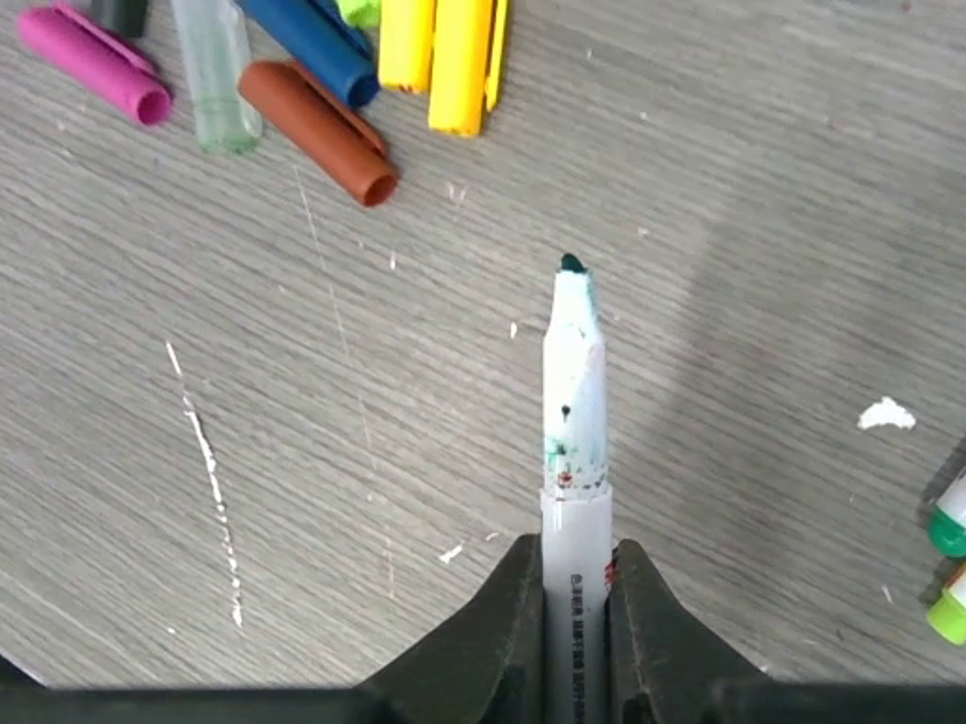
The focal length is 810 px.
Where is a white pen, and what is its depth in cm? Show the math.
Pixel: (575, 487)
Edge pixels: (543, 576), (610, 576)
Size in the image = 610 - 543 = 67 px
Real size ≈ 1.0 cm
Distance = focal length × real size / size in the image = 810 × 1.0 / 67 = 12.1 cm
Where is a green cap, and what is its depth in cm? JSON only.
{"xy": [950, 618], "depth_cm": 15.9}
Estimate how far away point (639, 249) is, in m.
0.173
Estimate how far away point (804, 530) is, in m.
0.172
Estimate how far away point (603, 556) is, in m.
0.122
